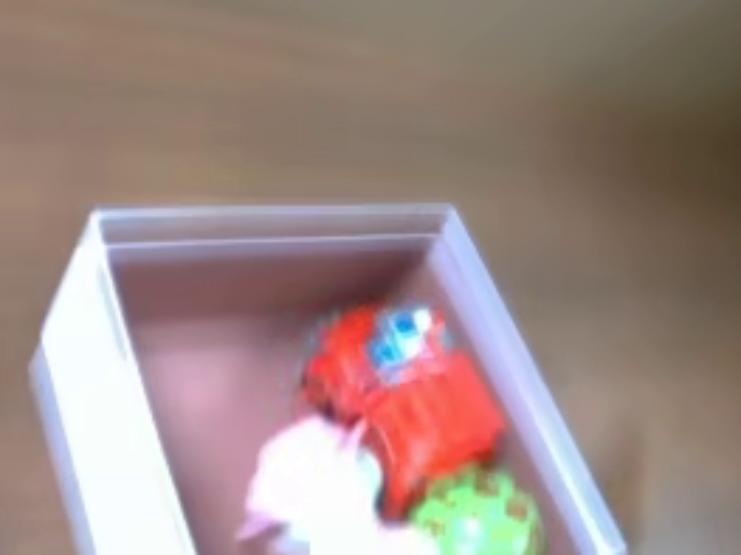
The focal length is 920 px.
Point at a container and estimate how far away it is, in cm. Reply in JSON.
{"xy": [198, 291], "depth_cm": 43.3}
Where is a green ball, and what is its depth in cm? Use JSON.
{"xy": [480, 514], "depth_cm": 39.7}
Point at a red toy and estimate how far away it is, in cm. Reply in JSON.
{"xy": [384, 376], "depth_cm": 42.9}
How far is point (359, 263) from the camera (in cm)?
47.3
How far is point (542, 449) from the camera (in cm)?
42.2
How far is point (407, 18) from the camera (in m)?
0.696
